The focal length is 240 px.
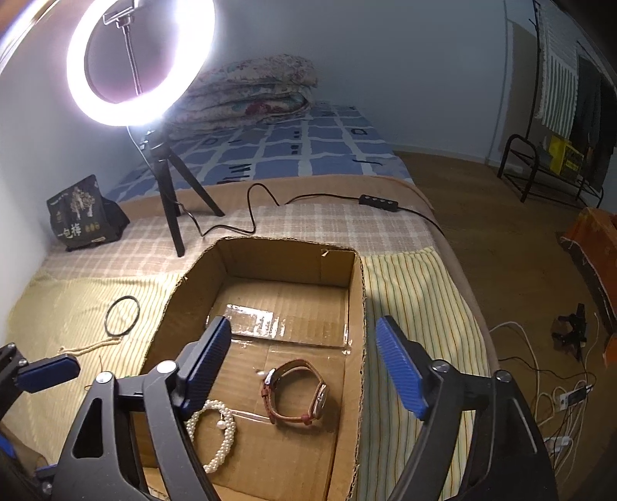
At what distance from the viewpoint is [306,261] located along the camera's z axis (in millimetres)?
257

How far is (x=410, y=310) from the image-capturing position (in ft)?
0.791

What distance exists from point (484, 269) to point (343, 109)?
3.489ft

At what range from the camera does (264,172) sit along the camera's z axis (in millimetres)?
554

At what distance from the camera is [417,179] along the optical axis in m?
1.162

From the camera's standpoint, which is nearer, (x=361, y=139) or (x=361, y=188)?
(x=361, y=188)

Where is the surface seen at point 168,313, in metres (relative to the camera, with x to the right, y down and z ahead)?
(-0.128, 0.054, 0.194)

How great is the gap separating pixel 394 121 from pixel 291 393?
163.2cm

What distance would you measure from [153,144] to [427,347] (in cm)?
44.4

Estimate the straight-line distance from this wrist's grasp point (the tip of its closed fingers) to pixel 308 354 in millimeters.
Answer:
107

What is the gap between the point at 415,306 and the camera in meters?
0.243

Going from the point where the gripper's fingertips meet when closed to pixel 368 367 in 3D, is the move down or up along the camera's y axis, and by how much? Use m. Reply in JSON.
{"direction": "down", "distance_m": 0.071}

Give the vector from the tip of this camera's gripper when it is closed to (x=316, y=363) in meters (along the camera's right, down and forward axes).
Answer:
(0.011, 0.066, 0.082)

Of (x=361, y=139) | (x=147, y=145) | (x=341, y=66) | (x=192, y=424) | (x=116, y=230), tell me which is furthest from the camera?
(x=341, y=66)

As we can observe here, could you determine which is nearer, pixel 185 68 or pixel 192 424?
pixel 192 424

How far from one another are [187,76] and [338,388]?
0.387 m

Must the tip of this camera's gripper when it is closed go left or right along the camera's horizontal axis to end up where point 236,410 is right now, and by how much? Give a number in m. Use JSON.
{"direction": "left", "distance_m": 0.062}

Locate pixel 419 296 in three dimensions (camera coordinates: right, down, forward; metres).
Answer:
(0.136, 0.047, 0.251)

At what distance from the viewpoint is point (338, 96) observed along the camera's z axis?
1226mm

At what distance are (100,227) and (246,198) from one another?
1.092 ft

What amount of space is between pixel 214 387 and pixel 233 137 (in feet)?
2.871

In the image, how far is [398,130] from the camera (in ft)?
4.418

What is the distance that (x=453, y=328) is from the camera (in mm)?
216

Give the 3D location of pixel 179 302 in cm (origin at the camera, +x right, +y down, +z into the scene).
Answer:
(-12.3, 4.6, 21.2)

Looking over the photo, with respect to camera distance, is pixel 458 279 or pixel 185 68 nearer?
pixel 185 68

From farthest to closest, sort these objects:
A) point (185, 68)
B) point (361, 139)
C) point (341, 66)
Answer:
point (341, 66)
point (361, 139)
point (185, 68)

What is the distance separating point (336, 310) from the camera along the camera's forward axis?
0.250m
